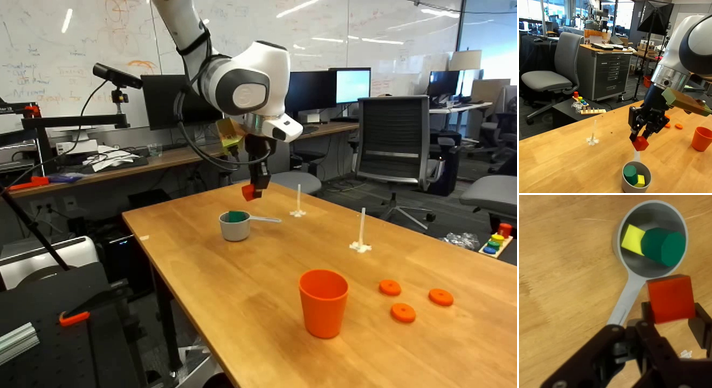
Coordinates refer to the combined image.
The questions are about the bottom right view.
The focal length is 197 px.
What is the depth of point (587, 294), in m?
0.271
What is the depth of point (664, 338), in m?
0.103
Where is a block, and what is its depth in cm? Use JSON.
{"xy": [671, 299], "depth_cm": 15.0}
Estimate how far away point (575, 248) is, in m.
0.251
